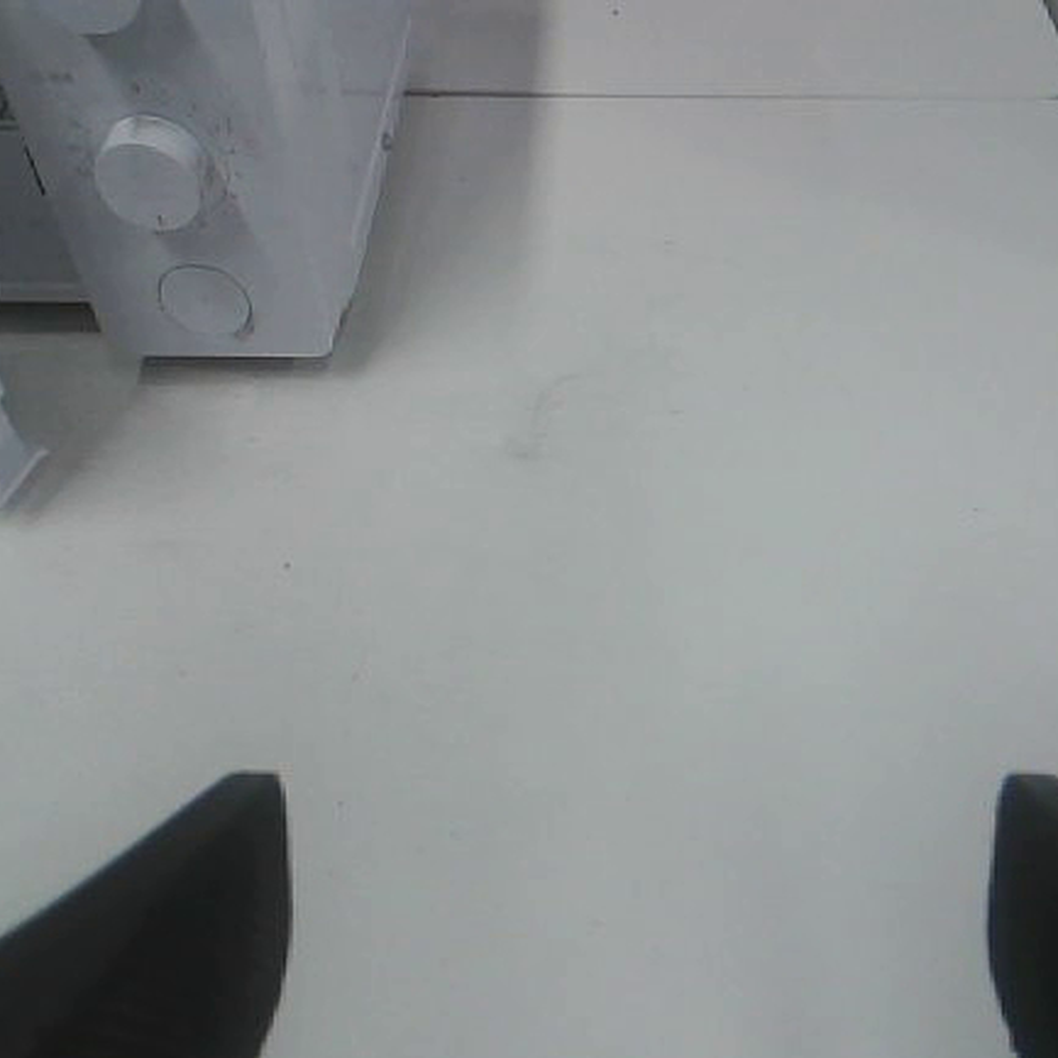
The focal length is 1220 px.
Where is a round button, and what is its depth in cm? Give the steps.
Location: (160, 182)
Edges: (133, 223), (181, 127)
Span in pixels = √((181 − 133)² + (223 − 127)²) = 107 px
Actual span ≈ 4.0 cm
Distance = focal length × actual span ÷ span in pixels = 1220 × 4.0 ÷ 107 = 45.6 cm
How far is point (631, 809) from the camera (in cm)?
38.9
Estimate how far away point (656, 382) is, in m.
0.530
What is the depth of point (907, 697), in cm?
42.0
